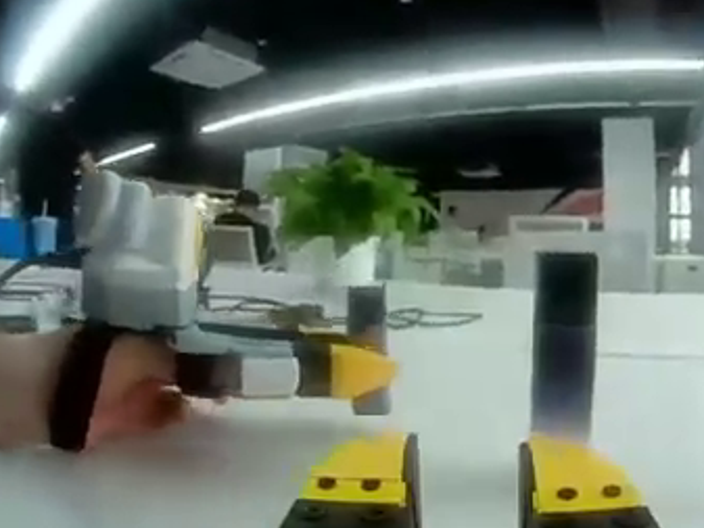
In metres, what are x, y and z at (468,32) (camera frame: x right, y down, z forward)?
(0.839, -1.846, 3.091)

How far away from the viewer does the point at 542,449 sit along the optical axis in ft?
0.314

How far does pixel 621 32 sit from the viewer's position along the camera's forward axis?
2663 mm

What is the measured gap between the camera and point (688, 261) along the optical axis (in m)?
2.068

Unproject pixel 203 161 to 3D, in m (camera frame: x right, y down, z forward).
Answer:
(-1.889, -1.186, 5.182)

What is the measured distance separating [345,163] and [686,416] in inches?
30.76

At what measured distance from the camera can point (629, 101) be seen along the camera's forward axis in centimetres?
370.3

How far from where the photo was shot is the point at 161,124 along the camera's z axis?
4969mm

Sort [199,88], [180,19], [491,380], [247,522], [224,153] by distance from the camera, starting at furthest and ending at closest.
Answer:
1. [224,153]
2. [199,88]
3. [180,19]
4. [491,380]
5. [247,522]

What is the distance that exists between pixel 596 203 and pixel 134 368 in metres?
4.960

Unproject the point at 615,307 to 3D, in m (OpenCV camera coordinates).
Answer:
(0.477, 0.089, 0.710)

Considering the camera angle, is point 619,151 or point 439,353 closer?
point 439,353

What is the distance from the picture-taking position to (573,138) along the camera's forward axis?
4.372 meters

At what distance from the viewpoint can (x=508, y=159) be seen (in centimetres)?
458.8

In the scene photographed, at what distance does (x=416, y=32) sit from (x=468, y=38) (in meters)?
0.435

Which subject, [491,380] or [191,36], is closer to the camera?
[491,380]

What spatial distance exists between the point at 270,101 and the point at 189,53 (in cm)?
130.2

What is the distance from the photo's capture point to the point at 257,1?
113.23 inches

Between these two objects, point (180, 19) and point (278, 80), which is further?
point (278, 80)

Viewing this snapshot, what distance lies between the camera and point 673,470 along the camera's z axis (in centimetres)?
17.4

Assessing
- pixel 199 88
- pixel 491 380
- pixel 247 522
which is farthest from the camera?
pixel 199 88

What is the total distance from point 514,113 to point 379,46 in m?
1.689
